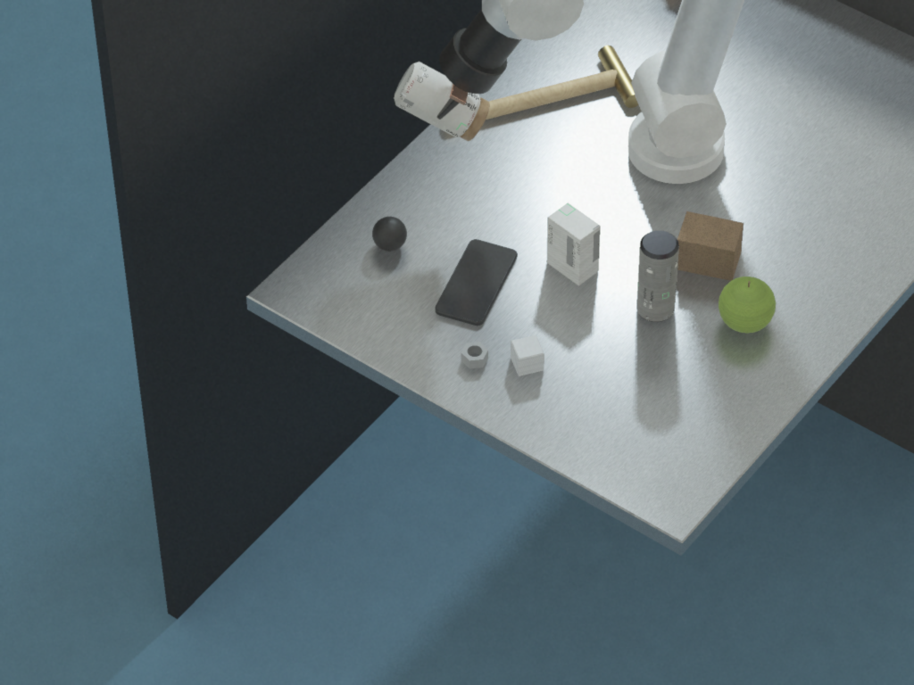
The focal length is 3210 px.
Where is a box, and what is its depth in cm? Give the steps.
Location: (573, 243)
Edges: (572, 281), (574, 207)
Size in the image = sqrt((574 - 572)**2 + (281 - 207)**2) = 74 px
Actual size ~ 10.5 cm
Depth = focal length * actual size / size in the image = 3210 * 10.5 / 74 = 455.5 cm
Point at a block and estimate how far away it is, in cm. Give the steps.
Location: (527, 355)
Edges: (523, 338), (531, 373)
Size in the image = sqrt((531 - 523)**2 + (373 - 338)**2) = 36 px
Actual size ~ 4.8 cm
Depth = focal length * actual size / size in the image = 3210 * 4.8 / 36 = 428.0 cm
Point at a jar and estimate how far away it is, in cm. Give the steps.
Location: (431, 98)
Edges: (400, 80), (482, 123)
Size in the image = sqrt((482 - 400)**2 + (123 - 80)**2) = 93 px
Actual size ~ 12.7 cm
Depth = focal length * actual size / size in the image = 3210 * 12.7 / 93 = 438.4 cm
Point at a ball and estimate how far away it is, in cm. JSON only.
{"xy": [389, 234], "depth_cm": 444.1}
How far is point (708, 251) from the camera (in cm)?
440.4
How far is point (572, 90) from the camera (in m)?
4.660
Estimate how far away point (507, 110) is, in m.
4.639
